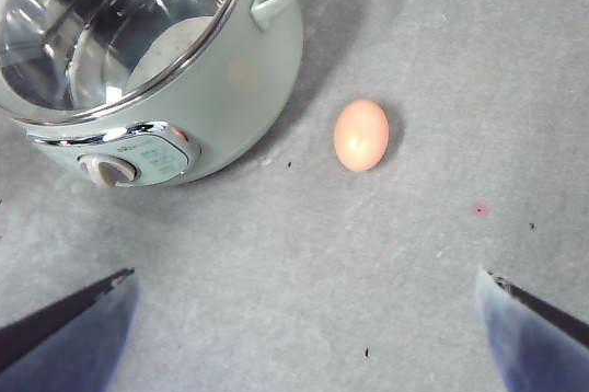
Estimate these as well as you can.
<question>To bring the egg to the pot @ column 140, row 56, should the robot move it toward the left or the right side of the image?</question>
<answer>left</answer>
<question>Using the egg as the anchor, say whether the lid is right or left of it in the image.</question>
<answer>left</answer>
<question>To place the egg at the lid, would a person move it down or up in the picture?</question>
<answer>up</answer>
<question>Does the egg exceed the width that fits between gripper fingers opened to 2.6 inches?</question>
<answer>no</answer>
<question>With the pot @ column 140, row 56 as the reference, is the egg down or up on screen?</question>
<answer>down</answer>
